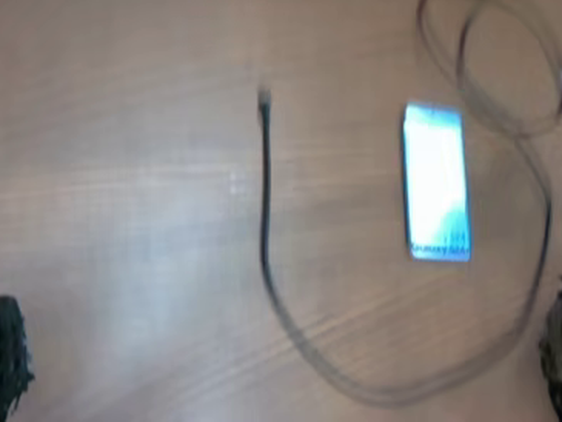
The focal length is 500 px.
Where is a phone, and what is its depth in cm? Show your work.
Location: (438, 219)
Edges: (433, 107), (439, 259)
Size in the image = sqrt((439 - 433)^2 + (259 - 107)^2) = 152 px
Real size: about 17.6 cm
Depth = focal length * real size / size in the image = 500 * 17.6 / 152 = 57.9 cm
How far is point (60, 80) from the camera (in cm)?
46.6
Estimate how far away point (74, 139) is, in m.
0.45
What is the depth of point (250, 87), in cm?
52.6
